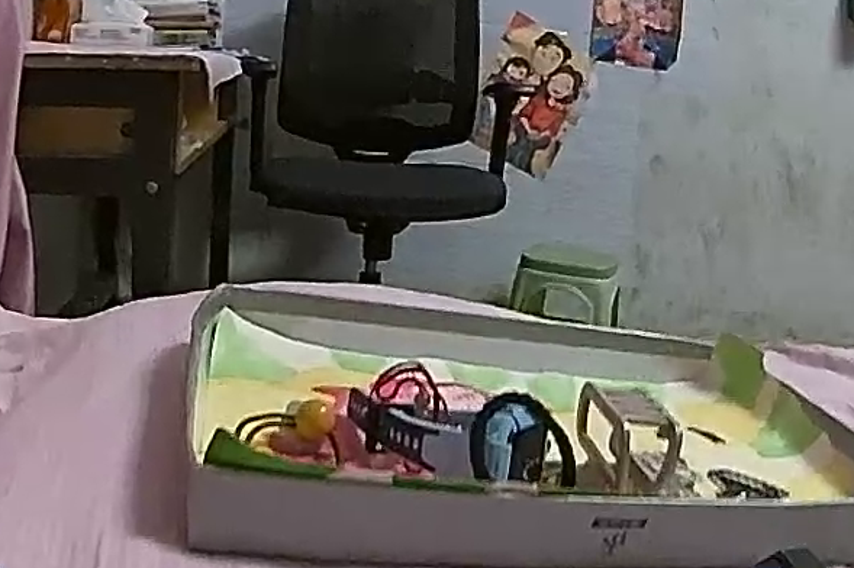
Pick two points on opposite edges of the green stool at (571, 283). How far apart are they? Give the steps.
Actual size ≈ 25.2 cm
Edges: (515, 273), (619, 292)
Apparent size = √((619 - 515)² + (292 - 273)²) = 106 px
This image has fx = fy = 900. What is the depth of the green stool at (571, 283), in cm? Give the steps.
Depth = focal length · actual size / apparent size = 900 · 25.2 / 106 = 214.0 cm
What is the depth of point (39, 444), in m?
0.373
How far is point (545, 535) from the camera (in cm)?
31.8
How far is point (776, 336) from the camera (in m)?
2.433
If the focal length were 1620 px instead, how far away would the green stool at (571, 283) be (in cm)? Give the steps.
Depth = focal length · actual size / apparent size = 1620 · 25.2 / 106 = 385.1 cm
